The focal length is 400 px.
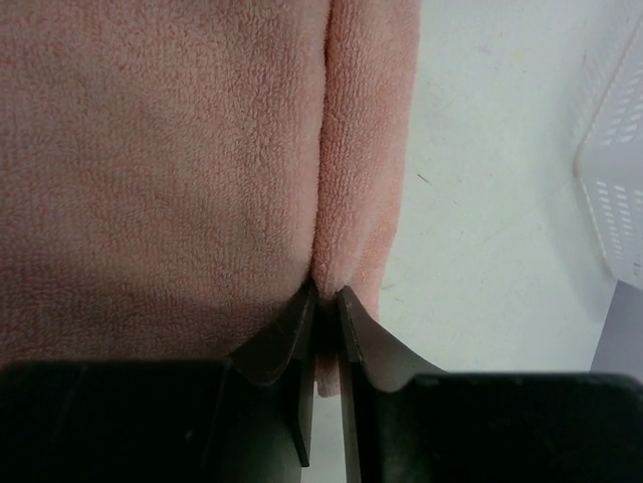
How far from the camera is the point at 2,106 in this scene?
0.092 meters

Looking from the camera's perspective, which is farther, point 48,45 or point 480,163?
point 480,163

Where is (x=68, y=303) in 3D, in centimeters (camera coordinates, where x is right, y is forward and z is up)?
(-7.2, 10.7, -1.5)

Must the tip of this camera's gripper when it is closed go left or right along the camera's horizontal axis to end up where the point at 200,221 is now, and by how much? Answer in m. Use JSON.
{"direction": "left", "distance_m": 0.039}

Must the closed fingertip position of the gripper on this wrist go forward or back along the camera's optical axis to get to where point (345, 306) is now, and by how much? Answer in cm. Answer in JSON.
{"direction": "back", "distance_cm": 2.6}

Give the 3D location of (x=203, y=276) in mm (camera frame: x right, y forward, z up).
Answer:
(-41, 127, -9)

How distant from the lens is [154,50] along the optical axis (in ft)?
0.352

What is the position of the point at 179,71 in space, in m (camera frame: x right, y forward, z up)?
(-0.043, 0.112, 0.050)

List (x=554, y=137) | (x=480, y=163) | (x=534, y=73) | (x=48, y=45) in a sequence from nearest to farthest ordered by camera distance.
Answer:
(x=48, y=45) < (x=480, y=163) < (x=534, y=73) < (x=554, y=137)

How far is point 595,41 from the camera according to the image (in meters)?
0.303

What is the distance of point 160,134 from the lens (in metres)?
0.113

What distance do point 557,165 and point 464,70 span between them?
14.2 cm

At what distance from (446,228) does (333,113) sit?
0.396 feet

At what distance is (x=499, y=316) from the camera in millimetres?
288

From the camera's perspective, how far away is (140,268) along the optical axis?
116 millimetres

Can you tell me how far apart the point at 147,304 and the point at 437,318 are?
0.557 feet

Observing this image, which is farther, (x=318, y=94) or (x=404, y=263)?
(x=404, y=263)

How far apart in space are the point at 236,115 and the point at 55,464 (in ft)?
0.359

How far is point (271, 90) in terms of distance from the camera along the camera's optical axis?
0.122m

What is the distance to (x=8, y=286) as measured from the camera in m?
0.100

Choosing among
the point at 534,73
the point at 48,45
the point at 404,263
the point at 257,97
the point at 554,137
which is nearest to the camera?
the point at 48,45

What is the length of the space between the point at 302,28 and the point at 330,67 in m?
0.014

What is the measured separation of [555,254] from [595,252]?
3.87 inches

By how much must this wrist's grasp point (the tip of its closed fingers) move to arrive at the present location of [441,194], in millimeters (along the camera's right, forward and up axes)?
(63, 67, 47)

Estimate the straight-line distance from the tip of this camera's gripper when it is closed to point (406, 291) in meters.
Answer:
0.076

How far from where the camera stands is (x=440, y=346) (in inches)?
9.64

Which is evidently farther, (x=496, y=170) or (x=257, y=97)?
(x=496, y=170)
